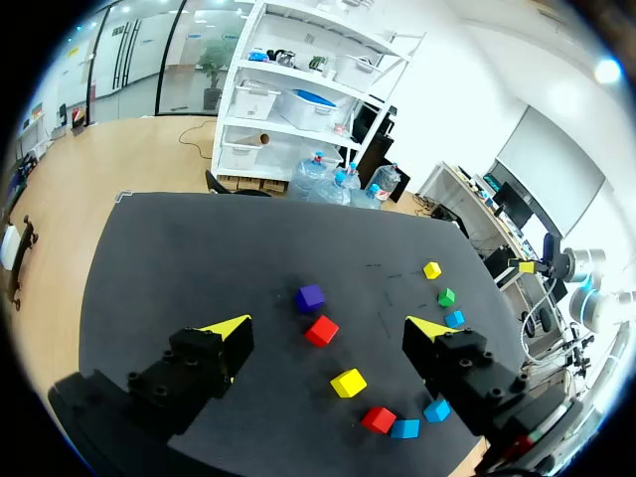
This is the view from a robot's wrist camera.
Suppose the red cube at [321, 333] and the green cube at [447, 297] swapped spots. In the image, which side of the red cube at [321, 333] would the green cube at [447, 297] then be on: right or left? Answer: left
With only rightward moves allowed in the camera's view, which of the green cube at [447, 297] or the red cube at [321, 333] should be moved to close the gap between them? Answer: the red cube
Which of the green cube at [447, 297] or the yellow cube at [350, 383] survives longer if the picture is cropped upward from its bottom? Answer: the green cube
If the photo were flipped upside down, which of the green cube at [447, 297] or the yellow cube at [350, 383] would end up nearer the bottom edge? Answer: the green cube
